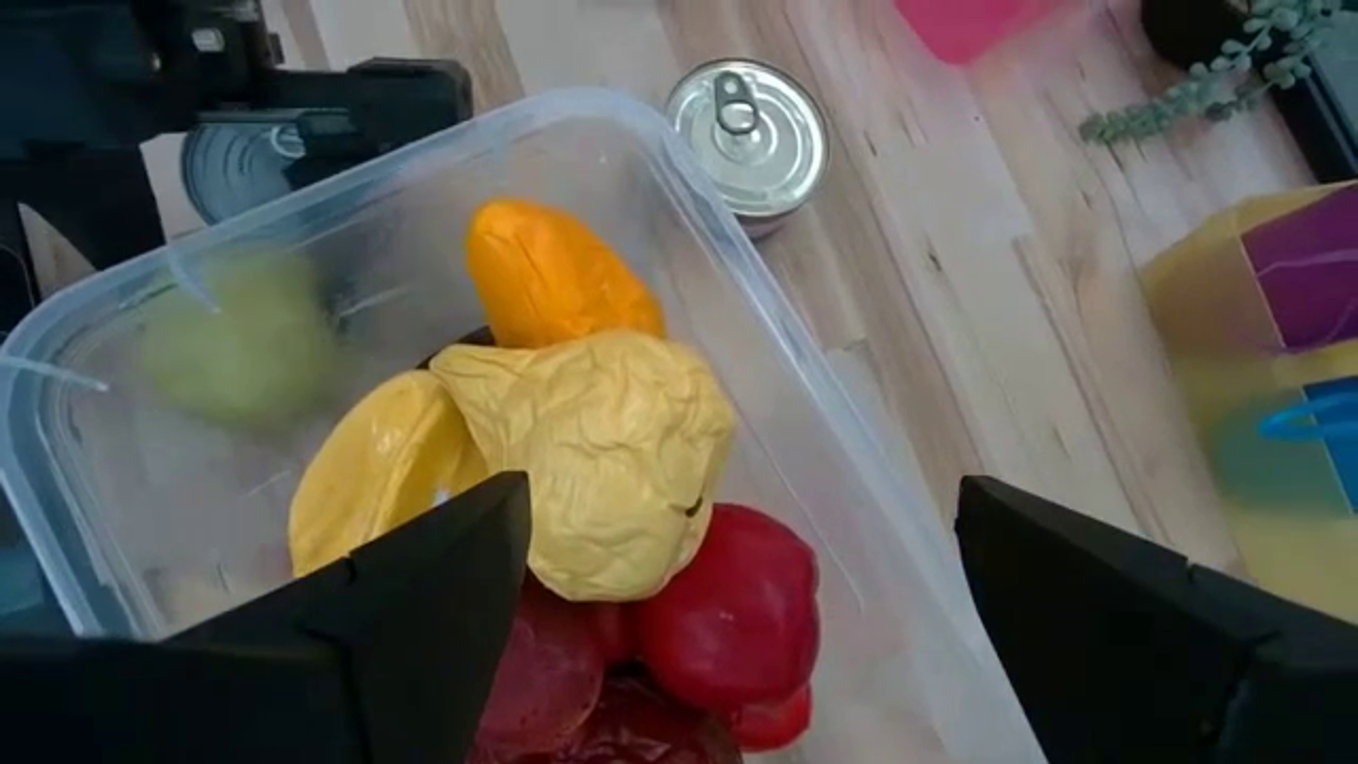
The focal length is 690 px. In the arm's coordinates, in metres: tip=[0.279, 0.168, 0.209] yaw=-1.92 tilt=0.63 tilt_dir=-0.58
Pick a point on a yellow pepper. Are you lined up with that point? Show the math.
Yellow pepper: at (605, 467)
Going straight down, the gripper lands at: (678, 522)
Error right in the picture ≈ -0.018 m
Error up in the picture ≈ 0.012 m
Picture right, in the arm's axes = (cos(yaw), sin(yaw)) = (cos(-1.92), sin(-1.92)) = (-0.342, -0.940)
Picture up, in the arm's axes = (-sin(yaw), cos(yaw)) = (0.940, -0.342)
Move = error right · picture right + error up · picture up = -0.018 · (-0.342, -0.940) + 0.012 · (0.940, -0.342) = (0.017, 0.013) m
Target = tip + move = (0.279, 0.168) + (0.017, 0.013) = (0.296, 0.181) m
Distance to move = √(0.017² + 0.013²) = 0.021 m
Lined up (within 0.02 m)? 0.021 ≥ 0.02, so no
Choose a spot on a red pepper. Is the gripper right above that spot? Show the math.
Red pepper: at (733, 605)
Going straight down, the gripper lands at: (678, 522)
Error right in the picture ≈ 0.021 m
Error up in the picture ≈ -0.022 m
Picture right, in the arm's axes = (cos(yaw), sin(yaw)) = (cos(-1.92), sin(-1.92)) = (-0.342, -0.940)
Picture up, in the arm's axes = (-sin(yaw), cos(yaw)) = (0.940, -0.342)
Move = error right · picture right + error up · picture up = 0.021 · (-0.342, -0.940) + (-0.022) · (0.940, -0.342) = (-0.028, -0.012) m
Target = tip + move = (0.279, 0.168) + (-0.028, -0.012) = (0.251, 0.156) m
Distance to move = √((-0.028)² + (-0.012)²) = 0.030 m
Lined up (within 0.02 m)? 0.030 ≥ 0.02, so no
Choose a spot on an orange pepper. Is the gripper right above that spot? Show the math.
Orange pepper: at (556, 272)
Going straight down, the gripper lands at: (678, 522)
Error right in the picture ≈ -0.033 m
Error up in the picture ≈ 0.070 m
Picture right, in the arm's axes = (cos(yaw), sin(yaw)) = (cos(-1.92), sin(-1.92)) = (-0.342, -0.940)
Picture up, in the arm's axes = (-sin(yaw), cos(yaw)) = (0.940, -0.342)
Move = error right · picture right + error up · picture up = -0.033 · (-0.342, -0.940) + 0.070 · (0.940, -0.342) = (0.077, 0.007) m
Target = tip + move = (0.279, 0.168) + (0.077, 0.007) = (0.356, 0.175) m
Distance to move = √(0.077² + 0.007²) = 0.077 m
Lined up (within 0.02 m)? 0.077 ≥ 0.02, so no
